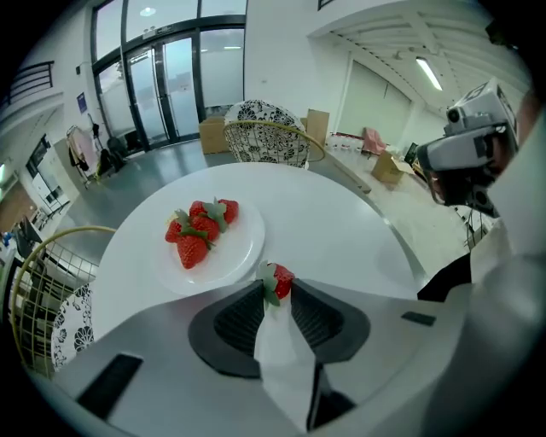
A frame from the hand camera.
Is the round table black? No, it's white.
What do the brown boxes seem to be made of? They seem to be made of cardboard.
I want to know how far the single red strawberry at pixel (x=278, y=281) is from the camera. approximately 10.3 cm
depth of the spot at (x=242, y=166) relative to the spot at (x=221, y=247), how much more approximately 15.1 cm
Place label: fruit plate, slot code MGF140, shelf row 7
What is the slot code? The slot code is MGF140.
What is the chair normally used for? Sitting on.
Need the farther of the spot at (x=297, y=317) and the spot at (x=163, y=143) from the camera. the spot at (x=163, y=143)
